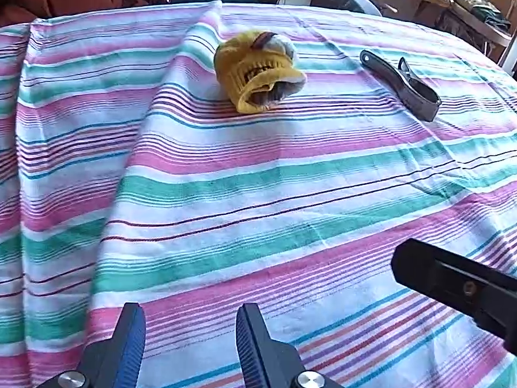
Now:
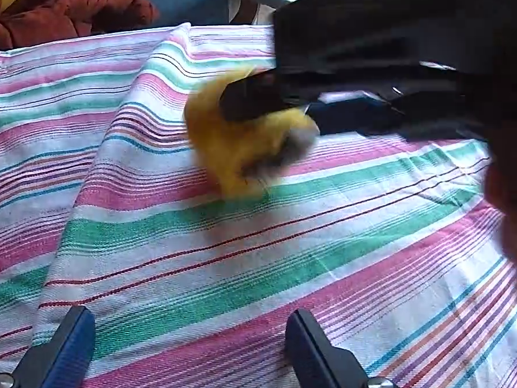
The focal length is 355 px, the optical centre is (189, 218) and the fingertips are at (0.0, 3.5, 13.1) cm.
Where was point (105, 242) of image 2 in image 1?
[149, 201]
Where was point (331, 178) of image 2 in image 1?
[334, 162]
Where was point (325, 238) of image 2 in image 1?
[323, 213]
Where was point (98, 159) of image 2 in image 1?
[142, 129]
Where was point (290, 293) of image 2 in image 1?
[289, 254]
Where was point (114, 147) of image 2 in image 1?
[156, 120]
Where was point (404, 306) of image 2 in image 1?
[380, 276]
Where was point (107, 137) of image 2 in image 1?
[149, 113]
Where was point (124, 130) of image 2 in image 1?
[164, 107]
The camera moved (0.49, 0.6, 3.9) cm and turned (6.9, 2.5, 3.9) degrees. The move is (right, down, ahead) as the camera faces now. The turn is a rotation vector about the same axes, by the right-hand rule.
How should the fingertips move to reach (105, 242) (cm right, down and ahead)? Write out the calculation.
Same point in image 1: (149, 201)
Lens distortion: small
Without the rotation = (149, 201) rotated by (-6.9, -2.5, -3.9) degrees = (134, 247)
Disparity in x = 134 - 105 = 29 px
Pixels from centre = 134 - 189 = -55 px
Depth = (focal length * move right - pixels from centre * move ahead) / disparity = (355 * 0.49 - (-55) * 3.9) / 29 = (173.95 - (-214.5)) / 29 = 388.45 / 29 = 13.4 cm
Right of the camera = (x - centre x) * depth / focal length = (105 - 189) * 13.4 / 355 = -3.2 cm
Down from the camera = (y - centre y) * depth / focal length = (242 - 218) * 13.4 / 355 = 0.9 cm
Offset = (right, down, depth) - fingertips = (-3.2, 0.9, 13.4) - (0.0, 3.5, 13.1) = (-3.2, -2.6, 0.3) cm
Between the fingers? no
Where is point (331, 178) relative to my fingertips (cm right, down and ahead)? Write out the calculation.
Same point in image 1: (334, 162)
Lens distortion: too large to triangulate
Estimated depth ≈ 19.1 cm
Right of the camera ≈ 8.1 cm
Down from the camera ≈ -2.3 cm
Offset = (right, down, depth) - fingertips = (8.1, -2.3, 19.1) - (0.0, 3.5, 13.1) = (8.1, -5.8, 6.0) cm
Between the fingers? no
